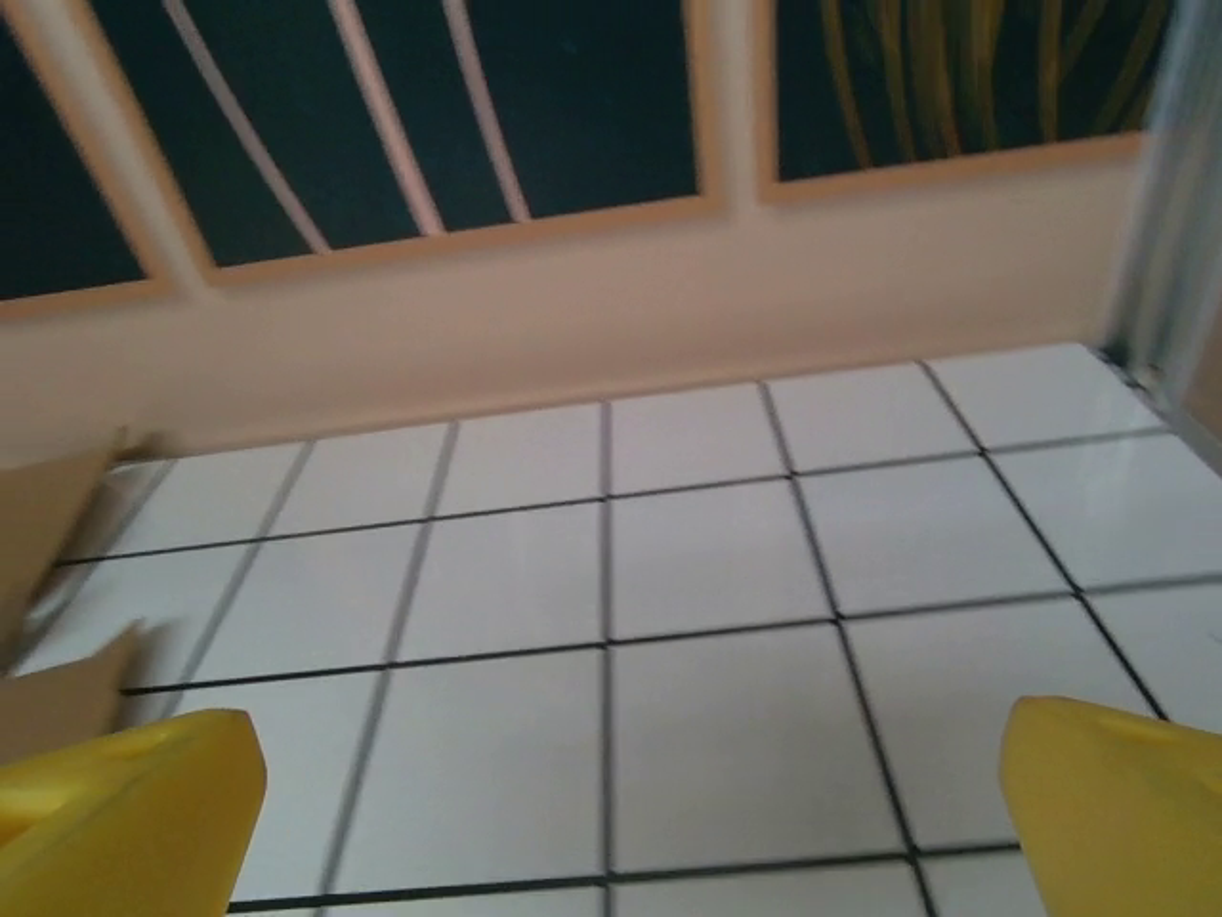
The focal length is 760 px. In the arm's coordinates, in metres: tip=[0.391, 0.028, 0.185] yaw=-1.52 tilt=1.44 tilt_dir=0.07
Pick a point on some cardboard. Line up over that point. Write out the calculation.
Cardboard: pixel (58, 707)
Going straight down, the gripper lands: below the picture
Offset right in the picture ≈ -0.287 m
Offset up in the picture ≈ 0.166 m
Picture right, in the arm's axes = (cos(yaw), sin(yaw)) = (cos(-1.52), sin(-1.52)) = (0.051, -0.999)
Picture up, in the arm's axes = (-sin(yaw), cos(yaw)) = (0.999, 0.051)
Move = offset right × picture right + offset up × picture up = -0.287 × (0.051, -0.999) + 0.166 × (0.999, 0.051) = (0.151, 0.295) m
Goal = tip + move = (0.391, 0.028) + (0.151, 0.295) = (0.542, 0.323) m
Length of the move = √(0.151² + 0.295²) = 0.331 m
Lined up before the move (within 0.02 m)? 0.331 ≥ 0.02, so no
